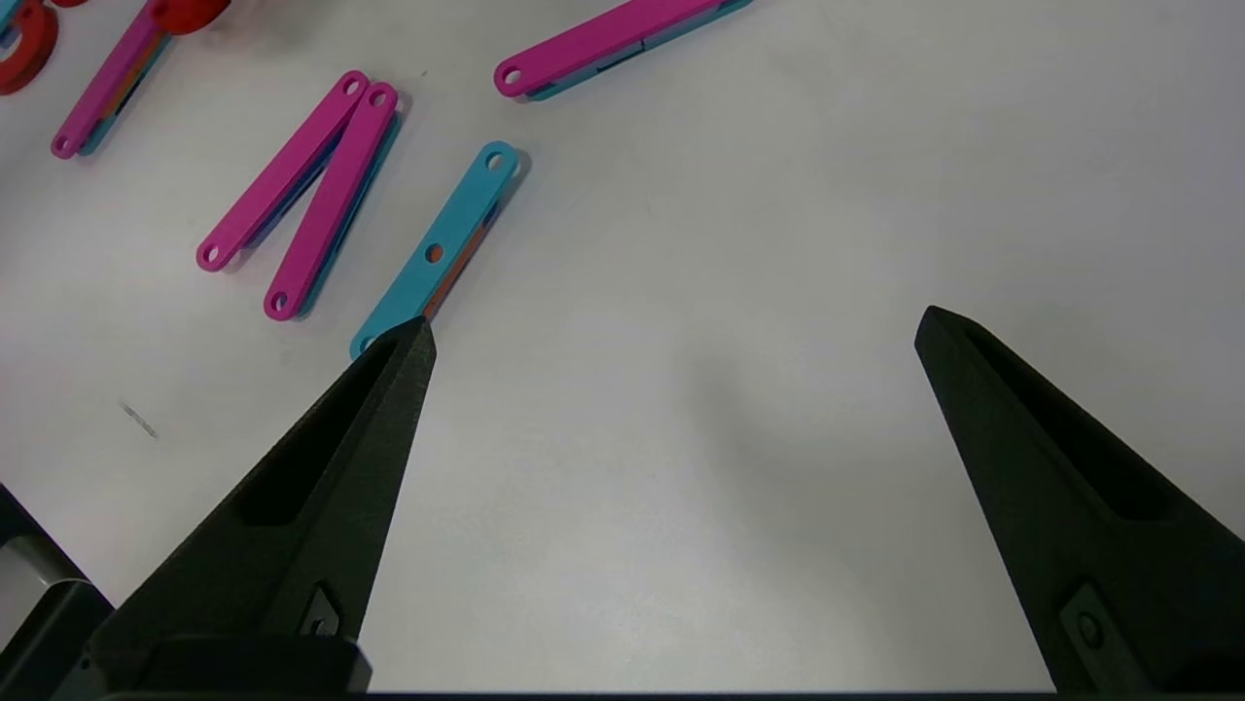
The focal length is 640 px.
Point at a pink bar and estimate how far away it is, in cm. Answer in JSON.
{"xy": [373, 115], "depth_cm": 31.2}
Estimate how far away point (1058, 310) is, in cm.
22.0
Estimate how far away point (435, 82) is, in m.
0.32
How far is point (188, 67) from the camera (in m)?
0.38
